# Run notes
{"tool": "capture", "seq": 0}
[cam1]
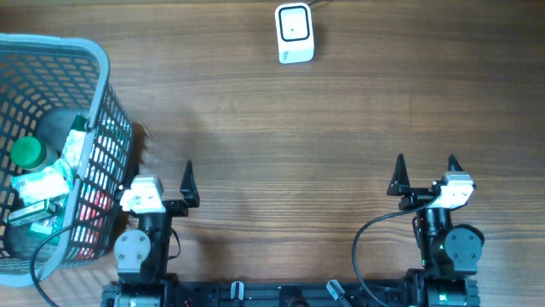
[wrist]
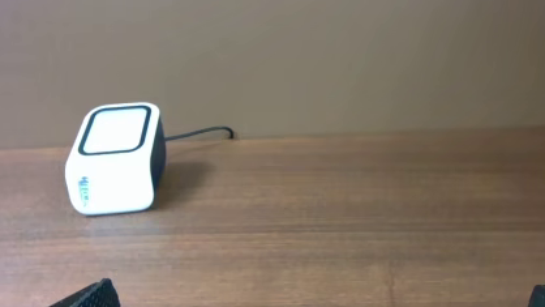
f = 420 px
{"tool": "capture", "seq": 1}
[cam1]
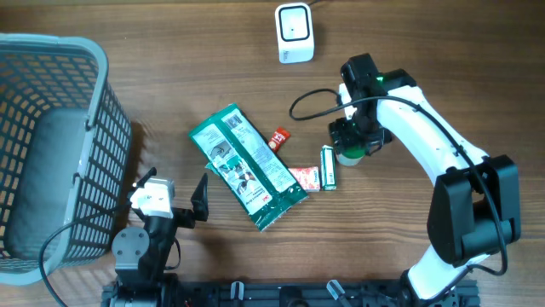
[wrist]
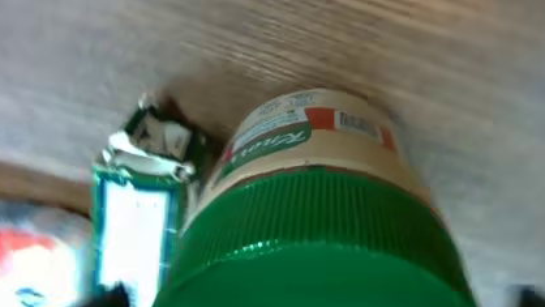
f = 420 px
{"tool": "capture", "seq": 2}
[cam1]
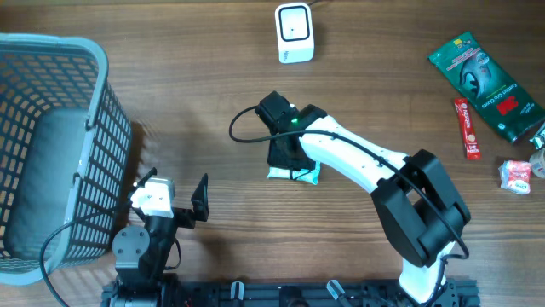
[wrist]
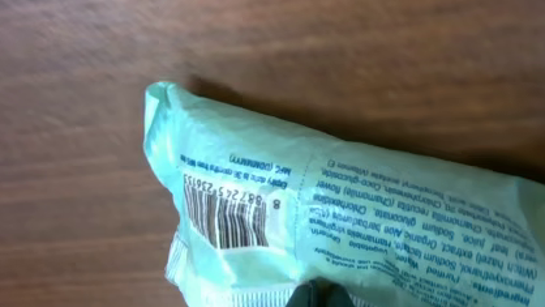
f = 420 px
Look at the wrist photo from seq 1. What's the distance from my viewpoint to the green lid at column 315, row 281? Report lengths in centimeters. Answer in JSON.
{"value_cm": 6.7}
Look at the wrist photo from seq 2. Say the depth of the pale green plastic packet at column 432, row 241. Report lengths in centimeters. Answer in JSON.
{"value_cm": 8.5}
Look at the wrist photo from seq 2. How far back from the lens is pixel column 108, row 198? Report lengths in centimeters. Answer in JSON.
{"value_cm": 12.6}
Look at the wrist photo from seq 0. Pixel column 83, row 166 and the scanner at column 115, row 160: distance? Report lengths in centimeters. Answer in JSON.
{"value_cm": 3.3}
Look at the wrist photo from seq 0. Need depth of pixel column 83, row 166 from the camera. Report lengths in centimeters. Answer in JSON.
{"value_cm": 47.3}
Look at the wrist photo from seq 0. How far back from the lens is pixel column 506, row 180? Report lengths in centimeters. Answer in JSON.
{"value_cm": 46.8}
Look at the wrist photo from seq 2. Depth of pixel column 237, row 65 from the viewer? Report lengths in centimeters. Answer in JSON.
{"value_cm": 10.5}
